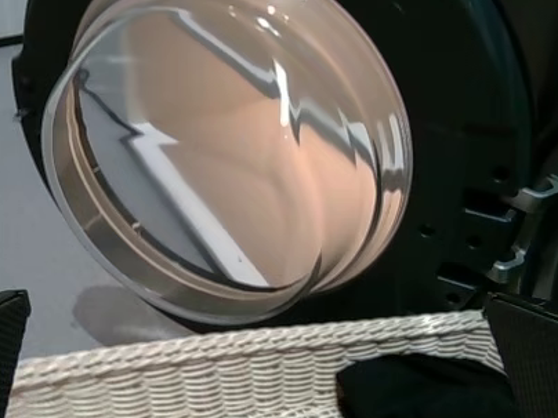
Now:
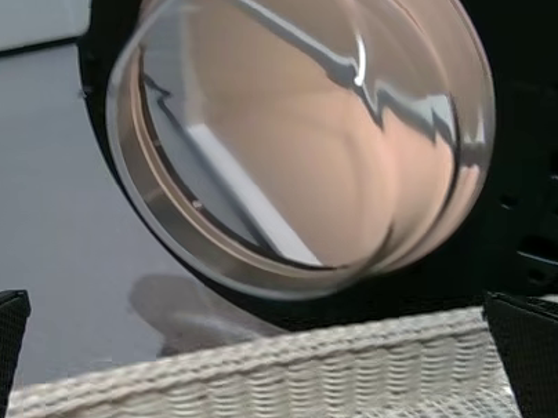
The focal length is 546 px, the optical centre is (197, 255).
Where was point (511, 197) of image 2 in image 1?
[429, 228]
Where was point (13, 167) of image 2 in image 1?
out of view
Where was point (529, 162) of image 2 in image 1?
[443, 195]
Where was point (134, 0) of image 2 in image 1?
[67, 29]
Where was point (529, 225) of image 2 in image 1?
[446, 252]
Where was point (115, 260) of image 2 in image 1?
[58, 272]
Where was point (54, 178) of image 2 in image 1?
out of view
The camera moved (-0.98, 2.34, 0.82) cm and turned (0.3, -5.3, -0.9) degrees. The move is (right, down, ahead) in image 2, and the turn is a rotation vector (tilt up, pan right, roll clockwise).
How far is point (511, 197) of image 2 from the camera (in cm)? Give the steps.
In image 1: (429, 228)
Lens distortion: small
Without the rotation = (429, 228) rotated by (-0.3, 5.3, 0.9) degrees = (492, 234)
Disparity in y = 234 − 197 = 37 px
Pixels from centre = 234 − 255 = -21 px
Depth = (focal length × move down − pixels from centre × move ahead) / disparity = (546 × 2.34 − (-21) × 0.82) / 37 = (1277.64 − (-17.22)) / 37 = 1294.86 / 37 = 35.0 cm
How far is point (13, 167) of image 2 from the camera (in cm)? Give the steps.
In image 1: out of view, so can't triangulate
Depth ≈ 116.8 cm
